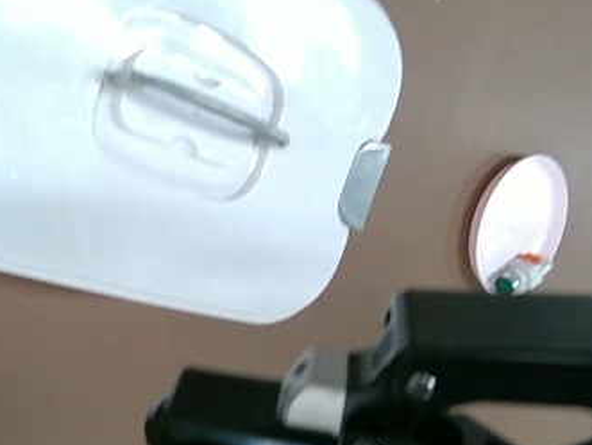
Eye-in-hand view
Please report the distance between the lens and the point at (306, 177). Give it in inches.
about 19.0 inches
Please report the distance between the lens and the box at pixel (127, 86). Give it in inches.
about 15.1 inches
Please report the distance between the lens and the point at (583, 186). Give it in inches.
about 40.2 inches
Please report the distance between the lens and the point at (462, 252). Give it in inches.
about 34.6 inches
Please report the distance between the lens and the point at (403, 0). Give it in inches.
about 28.2 inches
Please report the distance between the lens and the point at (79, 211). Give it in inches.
about 15.0 inches
